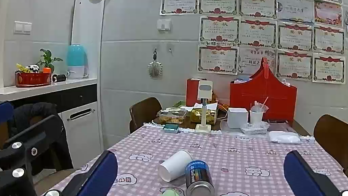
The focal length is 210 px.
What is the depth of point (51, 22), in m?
1.335
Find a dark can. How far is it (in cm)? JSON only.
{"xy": [200, 180], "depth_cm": 44.2}
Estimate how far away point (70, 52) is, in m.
1.446
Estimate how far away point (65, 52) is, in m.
1.562
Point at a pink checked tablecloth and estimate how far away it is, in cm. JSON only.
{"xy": [268, 163], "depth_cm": 65.4}
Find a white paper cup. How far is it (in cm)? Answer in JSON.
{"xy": [174, 165], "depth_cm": 53.5}
